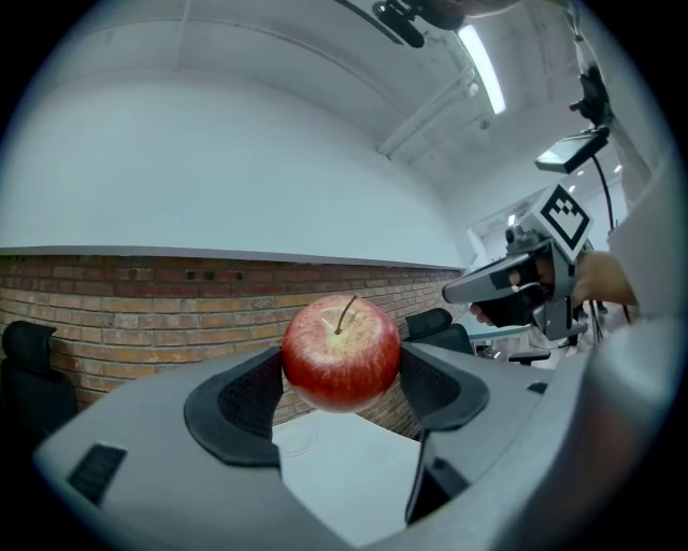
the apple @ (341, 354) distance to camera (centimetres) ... 7
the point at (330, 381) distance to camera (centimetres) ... 7
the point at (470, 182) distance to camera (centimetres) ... 214
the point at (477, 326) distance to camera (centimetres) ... 129
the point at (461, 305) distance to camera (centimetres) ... 194
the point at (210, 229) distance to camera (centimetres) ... 44
